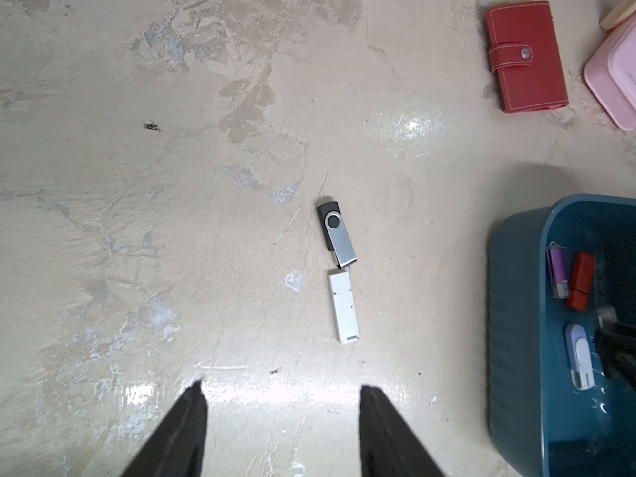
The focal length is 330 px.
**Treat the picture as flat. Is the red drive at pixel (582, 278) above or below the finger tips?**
The red drive at pixel (582, 278) appears above the finger tips in the picture.

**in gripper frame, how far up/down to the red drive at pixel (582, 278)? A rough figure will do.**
It's 11 cm down.

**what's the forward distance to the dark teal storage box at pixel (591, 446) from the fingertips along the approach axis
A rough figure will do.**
Still 13 cm.

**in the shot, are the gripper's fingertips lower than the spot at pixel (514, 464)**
No.

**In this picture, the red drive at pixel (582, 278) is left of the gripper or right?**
That's right.

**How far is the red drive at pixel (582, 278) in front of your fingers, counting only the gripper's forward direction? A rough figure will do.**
About 21 cm along the axis.

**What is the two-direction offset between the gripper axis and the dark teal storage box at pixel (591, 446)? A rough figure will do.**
Move 30 cm right and 25 cm down.

